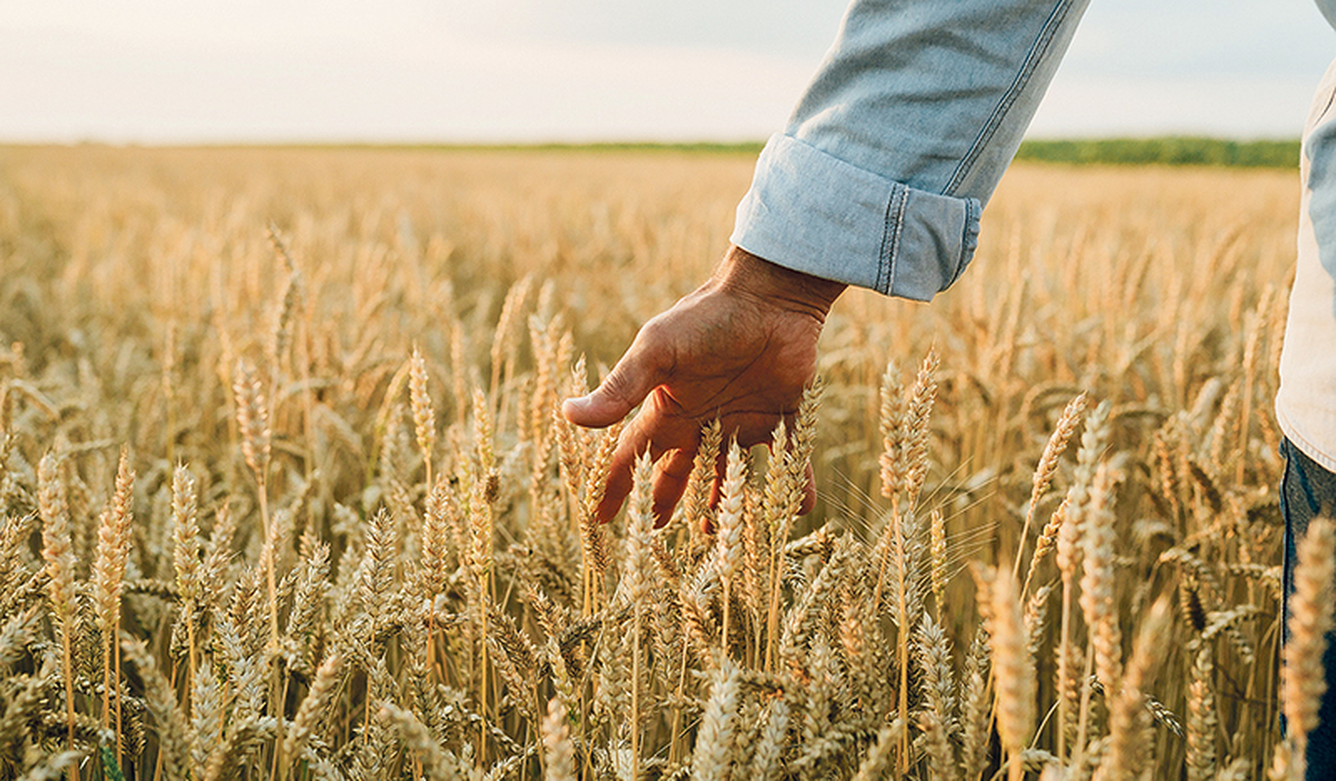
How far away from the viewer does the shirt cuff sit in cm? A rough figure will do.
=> The shirt cuff sits 60 cm from the camera.
